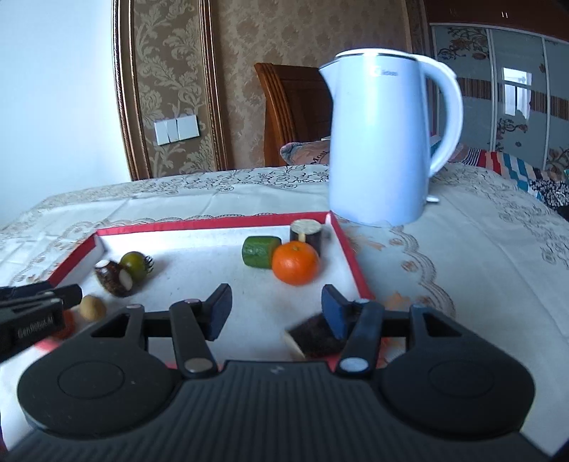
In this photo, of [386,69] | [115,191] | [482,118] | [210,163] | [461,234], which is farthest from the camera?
[482,118]

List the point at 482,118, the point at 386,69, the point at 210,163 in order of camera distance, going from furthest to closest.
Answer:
the point at 482,118
the point at 210,163
the point at 386,69

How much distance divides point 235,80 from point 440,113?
3.039 m

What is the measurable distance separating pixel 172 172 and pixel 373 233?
89.7 centimetres

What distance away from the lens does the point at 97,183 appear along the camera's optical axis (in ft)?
2.850

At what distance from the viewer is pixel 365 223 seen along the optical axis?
34.7cm

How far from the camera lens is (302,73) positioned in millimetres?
1241

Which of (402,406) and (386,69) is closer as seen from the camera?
(402,406)

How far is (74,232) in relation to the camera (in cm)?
40.0

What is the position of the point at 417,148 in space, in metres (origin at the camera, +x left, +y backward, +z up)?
(-0.191, -0.310, 0.102)

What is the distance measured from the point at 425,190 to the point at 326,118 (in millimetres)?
1130

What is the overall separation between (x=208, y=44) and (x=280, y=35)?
465mm

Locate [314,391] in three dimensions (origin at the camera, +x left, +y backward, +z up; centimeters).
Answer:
(-0.8, -4.8, -3.6)

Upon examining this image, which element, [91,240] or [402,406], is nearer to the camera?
[402,406]

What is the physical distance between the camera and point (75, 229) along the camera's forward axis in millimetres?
413

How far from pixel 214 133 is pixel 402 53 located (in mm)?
926

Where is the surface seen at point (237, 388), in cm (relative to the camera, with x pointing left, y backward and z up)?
(0.8, -4.8, -3.5)

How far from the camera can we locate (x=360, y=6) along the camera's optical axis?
1.422 m

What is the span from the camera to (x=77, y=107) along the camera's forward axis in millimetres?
720

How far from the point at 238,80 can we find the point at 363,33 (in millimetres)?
1207

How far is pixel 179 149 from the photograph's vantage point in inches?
38.97

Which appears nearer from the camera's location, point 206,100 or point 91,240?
point 91,240

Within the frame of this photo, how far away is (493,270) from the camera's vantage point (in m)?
0.222
